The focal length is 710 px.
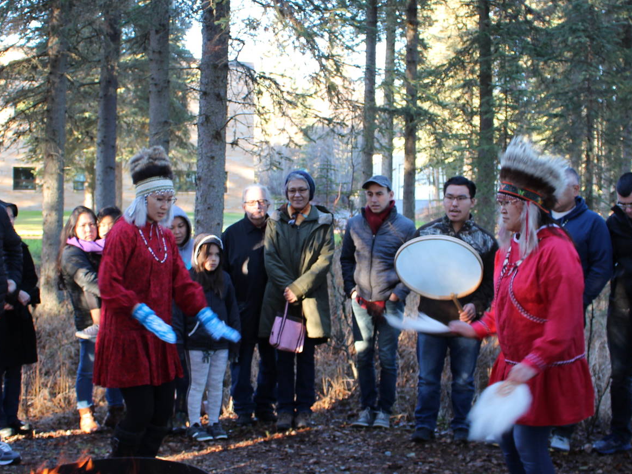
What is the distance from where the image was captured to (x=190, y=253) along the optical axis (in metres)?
6.50

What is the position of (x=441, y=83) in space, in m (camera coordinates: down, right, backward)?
(-3.46, 2.82, -16.02)

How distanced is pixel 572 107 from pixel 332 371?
32.5 feet

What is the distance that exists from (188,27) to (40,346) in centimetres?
470

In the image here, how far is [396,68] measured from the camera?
1854 cm

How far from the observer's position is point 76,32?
1044 cm

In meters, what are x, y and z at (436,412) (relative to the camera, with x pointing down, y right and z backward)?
(1.52, 1.04, -6.21)

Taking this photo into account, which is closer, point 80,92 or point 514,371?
point 514,371

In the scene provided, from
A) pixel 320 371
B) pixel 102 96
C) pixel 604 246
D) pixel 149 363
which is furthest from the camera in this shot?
pixel 102 96

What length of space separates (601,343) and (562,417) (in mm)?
5126

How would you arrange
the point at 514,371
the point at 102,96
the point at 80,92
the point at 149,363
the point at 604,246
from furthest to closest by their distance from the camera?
the point at 80,92 > the point at 102,96 > the point at 604,246 > the point at 149,363 > the point at 514,371

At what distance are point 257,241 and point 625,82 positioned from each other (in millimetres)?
14189

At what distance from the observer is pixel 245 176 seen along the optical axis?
46705mm

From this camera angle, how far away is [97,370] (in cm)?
435

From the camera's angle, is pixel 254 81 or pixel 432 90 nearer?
pixel 254 81

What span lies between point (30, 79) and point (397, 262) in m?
9.43

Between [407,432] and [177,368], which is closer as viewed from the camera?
[177,368]

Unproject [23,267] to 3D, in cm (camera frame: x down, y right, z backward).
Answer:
(26, -254, -616)

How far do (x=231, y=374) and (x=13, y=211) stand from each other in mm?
2787

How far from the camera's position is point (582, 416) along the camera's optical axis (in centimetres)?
388

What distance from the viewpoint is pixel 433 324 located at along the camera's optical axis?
13.2ft

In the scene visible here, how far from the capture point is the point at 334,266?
12.3m

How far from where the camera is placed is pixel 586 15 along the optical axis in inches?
589
